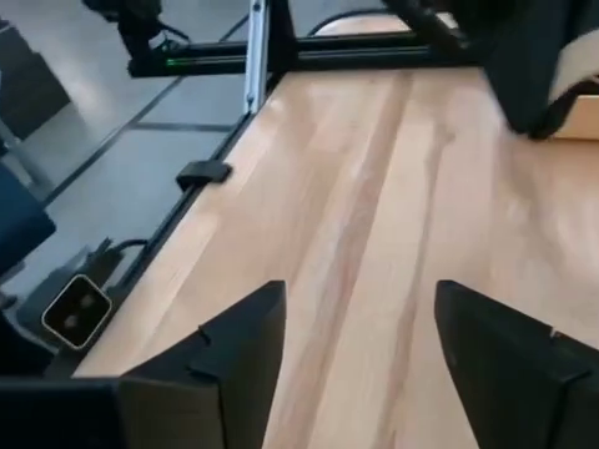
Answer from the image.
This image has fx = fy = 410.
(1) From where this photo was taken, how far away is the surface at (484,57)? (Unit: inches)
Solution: 5.4 in
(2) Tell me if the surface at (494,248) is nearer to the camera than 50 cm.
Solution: yes
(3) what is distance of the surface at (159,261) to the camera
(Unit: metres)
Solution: 0.361 m
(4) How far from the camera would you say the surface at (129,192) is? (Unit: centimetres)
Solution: 186.4 cm
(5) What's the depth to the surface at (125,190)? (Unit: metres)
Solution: 1.888 m
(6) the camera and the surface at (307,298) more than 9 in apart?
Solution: yes
